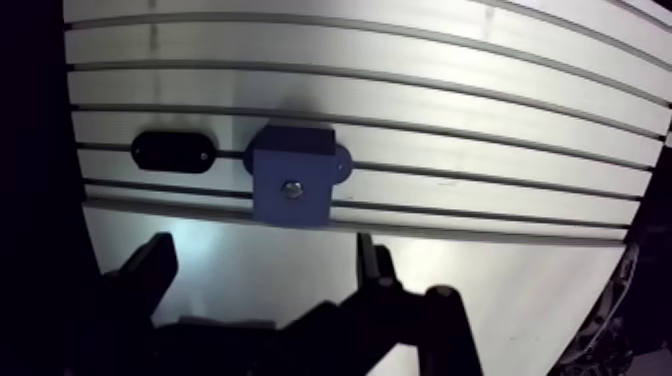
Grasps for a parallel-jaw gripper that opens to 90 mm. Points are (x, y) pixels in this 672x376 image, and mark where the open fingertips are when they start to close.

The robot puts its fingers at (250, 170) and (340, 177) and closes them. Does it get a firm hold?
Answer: Yes

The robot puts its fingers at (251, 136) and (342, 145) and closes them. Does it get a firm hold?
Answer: Yes

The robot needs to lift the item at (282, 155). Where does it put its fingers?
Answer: [[250, 172], [340, 178]]

